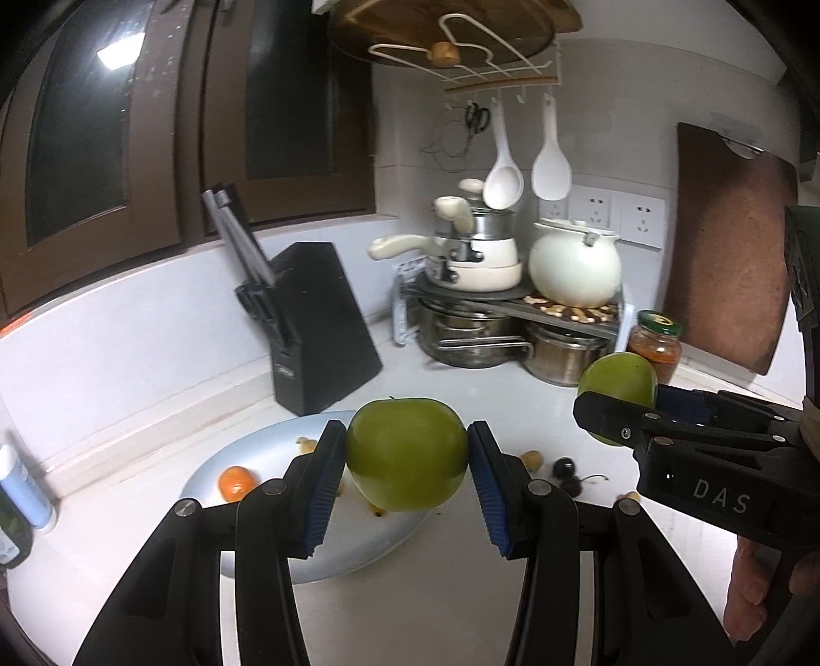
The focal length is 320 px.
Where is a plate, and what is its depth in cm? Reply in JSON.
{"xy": [360, 537], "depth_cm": 25.6}
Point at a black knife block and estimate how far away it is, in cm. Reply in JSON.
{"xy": [323, 352], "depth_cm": 41.4}
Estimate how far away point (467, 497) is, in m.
0.304
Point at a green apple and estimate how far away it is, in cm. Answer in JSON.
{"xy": [408, 444], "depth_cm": 9.7}
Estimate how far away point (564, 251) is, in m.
0.405
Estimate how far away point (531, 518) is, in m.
0.066
